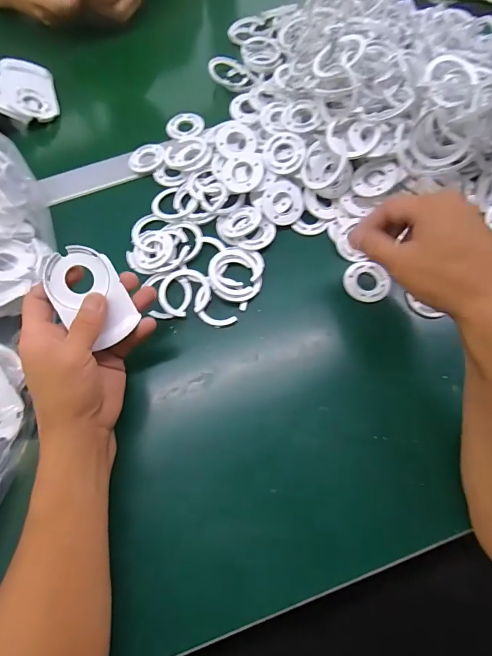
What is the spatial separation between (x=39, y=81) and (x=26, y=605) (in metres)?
0.553

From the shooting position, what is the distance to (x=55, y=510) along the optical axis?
0.247 meters

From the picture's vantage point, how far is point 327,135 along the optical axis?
0.360 metres

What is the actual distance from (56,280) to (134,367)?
0.101 meters

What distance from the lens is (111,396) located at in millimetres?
300

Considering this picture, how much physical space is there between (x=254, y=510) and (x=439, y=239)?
11.34 inches

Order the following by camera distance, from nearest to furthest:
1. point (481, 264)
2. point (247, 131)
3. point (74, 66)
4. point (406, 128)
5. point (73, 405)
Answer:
point (481, 264) < point (73, 405) < point (406, 128) < point (247, 131) < point (74, 66)

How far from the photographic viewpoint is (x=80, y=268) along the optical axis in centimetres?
30.7

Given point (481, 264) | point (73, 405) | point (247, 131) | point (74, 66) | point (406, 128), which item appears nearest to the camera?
point (481, 264)

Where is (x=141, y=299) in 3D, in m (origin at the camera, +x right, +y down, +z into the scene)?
(-0.090, -0.025, 0.312)

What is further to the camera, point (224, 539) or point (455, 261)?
point (224, 539)

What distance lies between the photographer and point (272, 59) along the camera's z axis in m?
0.475

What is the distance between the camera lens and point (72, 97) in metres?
0.871

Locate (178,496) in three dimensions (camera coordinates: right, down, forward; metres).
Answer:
(-0.064, 0.160, 0.345)

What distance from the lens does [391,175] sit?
0.363 meters

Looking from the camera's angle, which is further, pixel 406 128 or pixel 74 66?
pixel 74 66

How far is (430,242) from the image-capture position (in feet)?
0.817

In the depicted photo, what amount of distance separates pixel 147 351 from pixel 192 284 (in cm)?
8.1

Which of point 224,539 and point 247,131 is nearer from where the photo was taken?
point 224,539

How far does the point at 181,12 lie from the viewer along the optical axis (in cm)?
84.0

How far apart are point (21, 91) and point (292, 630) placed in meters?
0.750

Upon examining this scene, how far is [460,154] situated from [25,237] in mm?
425

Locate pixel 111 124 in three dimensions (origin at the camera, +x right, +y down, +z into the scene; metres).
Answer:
(-0.350, -0.533, 0.949)
